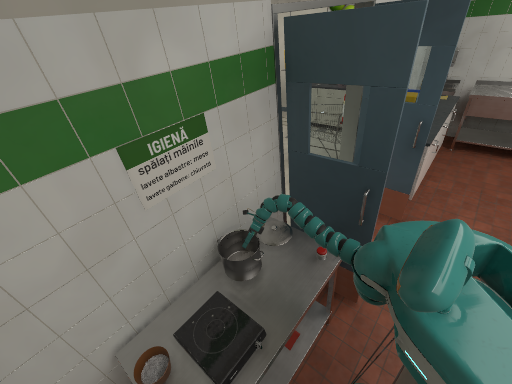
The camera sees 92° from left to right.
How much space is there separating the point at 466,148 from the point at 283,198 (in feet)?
14.736

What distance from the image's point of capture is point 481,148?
404.1 centimetres

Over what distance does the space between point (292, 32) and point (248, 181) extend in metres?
0.859

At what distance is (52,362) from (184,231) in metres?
0.712

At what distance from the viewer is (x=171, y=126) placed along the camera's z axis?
41.30 inches

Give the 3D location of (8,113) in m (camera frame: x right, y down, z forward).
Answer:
(-0.675, -0.214, 0.674)

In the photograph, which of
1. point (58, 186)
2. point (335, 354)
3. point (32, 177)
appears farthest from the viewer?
point (335, 354)

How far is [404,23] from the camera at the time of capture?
1.018 m

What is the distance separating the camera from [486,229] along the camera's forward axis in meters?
2.683

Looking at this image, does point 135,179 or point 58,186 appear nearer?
point 58,186

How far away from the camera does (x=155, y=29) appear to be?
88.7 centimetres

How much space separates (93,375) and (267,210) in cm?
111.3

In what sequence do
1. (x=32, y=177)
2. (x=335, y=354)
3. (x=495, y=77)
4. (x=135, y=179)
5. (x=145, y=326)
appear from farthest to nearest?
1. (x=495, y=77)
2. (x=335, y=354)
3. (x=145, y=326)
4. (x=135, y=179)
5. (x=32, y=177)

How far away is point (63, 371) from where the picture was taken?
102.8 centimetres

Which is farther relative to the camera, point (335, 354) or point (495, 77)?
point (495, 77)

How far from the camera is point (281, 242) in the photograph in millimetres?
1624

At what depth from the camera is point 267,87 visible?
4.708 feet

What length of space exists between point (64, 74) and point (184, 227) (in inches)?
31.19

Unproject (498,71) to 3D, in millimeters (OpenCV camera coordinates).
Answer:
(3626, -1802, 3698)

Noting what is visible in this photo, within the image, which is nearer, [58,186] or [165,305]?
[58,186]

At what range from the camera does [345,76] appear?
1264 millimetres

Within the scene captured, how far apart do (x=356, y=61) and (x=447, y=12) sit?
1.297m

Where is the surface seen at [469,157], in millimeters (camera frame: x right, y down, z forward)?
(3334, -539, 3863)
